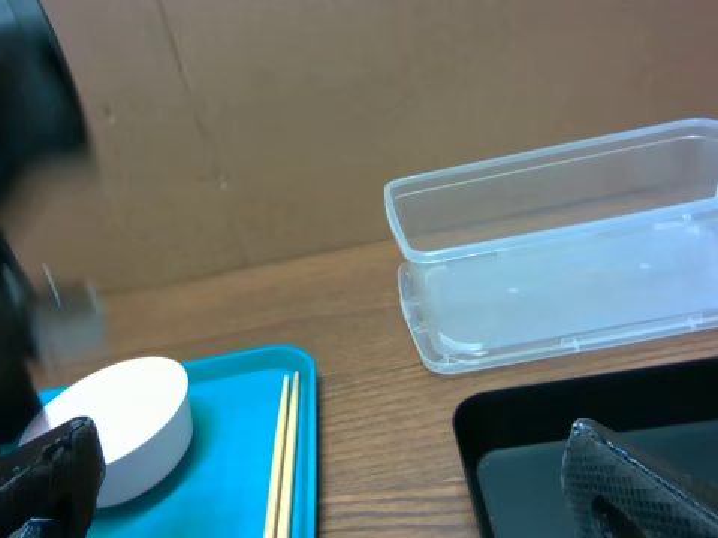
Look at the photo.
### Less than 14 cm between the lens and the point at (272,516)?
nope

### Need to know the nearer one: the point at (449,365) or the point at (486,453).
The point at (486,453) is in front.

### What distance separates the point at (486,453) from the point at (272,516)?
It's about 14 cm.

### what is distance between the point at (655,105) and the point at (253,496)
My estimate is 60 cm.

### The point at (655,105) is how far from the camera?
About 58 cm.

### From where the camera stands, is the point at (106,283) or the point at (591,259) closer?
The point at (591,259) is nearer.

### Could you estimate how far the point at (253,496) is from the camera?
Depth: 31 cm.

